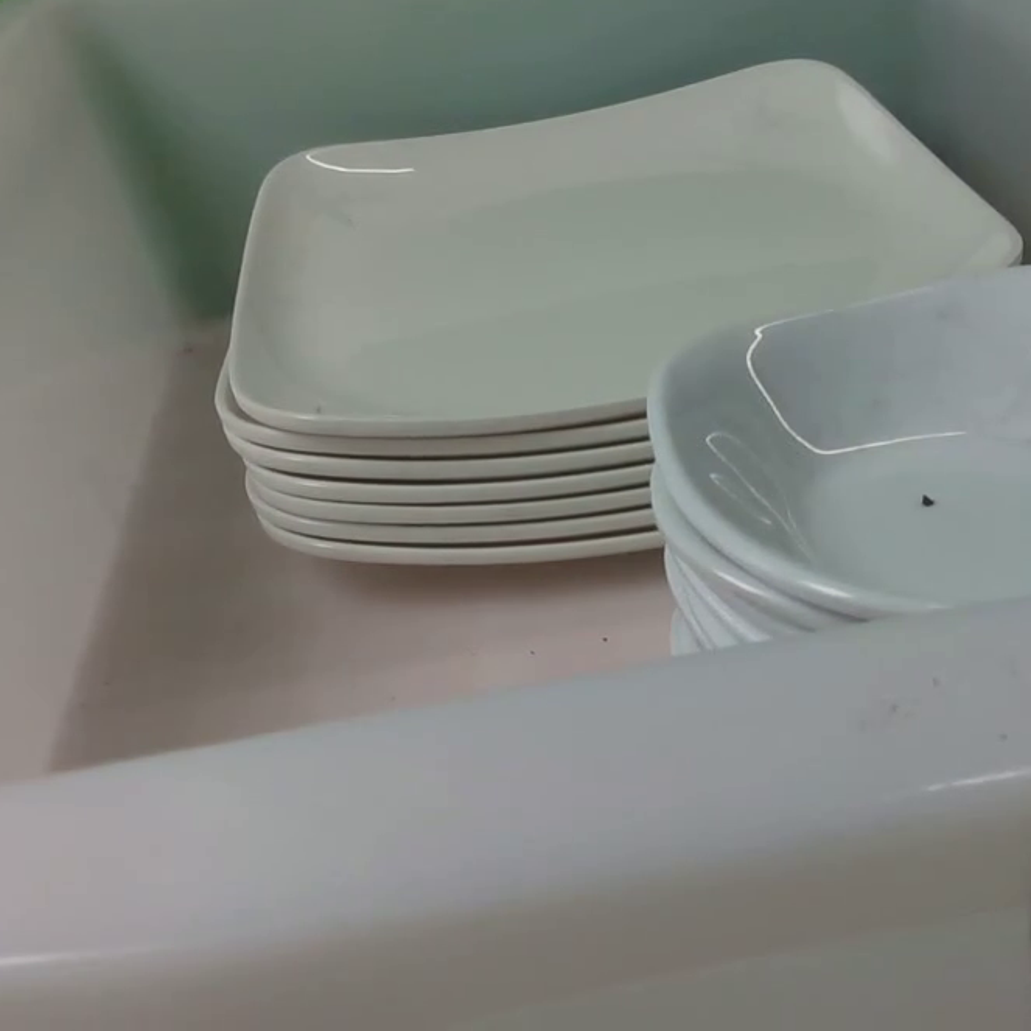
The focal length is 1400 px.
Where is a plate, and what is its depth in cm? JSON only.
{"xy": [487, 266], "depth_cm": 50.6}
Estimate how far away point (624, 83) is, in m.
0.590
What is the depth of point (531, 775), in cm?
14.6
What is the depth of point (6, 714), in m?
0.364
